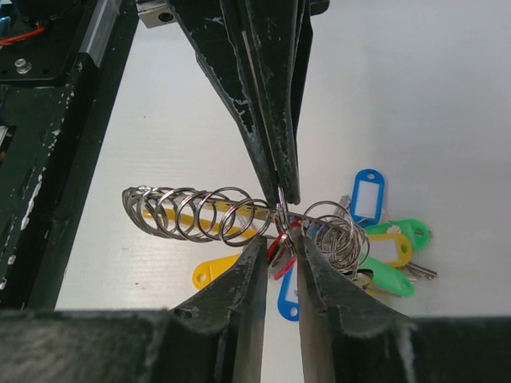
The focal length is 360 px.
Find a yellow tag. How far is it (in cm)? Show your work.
Location: (391, 246)
Edge pixels: (369, 250), (411, 250)
Size in the image = 411 - 369 = 42 px
Physical size ~ 2.7 cm
Distance = focal length * physical size / size in the image = 360 * 2.7 / 42 = 23.1 cm
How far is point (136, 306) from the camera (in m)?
0.243
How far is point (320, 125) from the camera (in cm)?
29.8
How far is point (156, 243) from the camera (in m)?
0.261
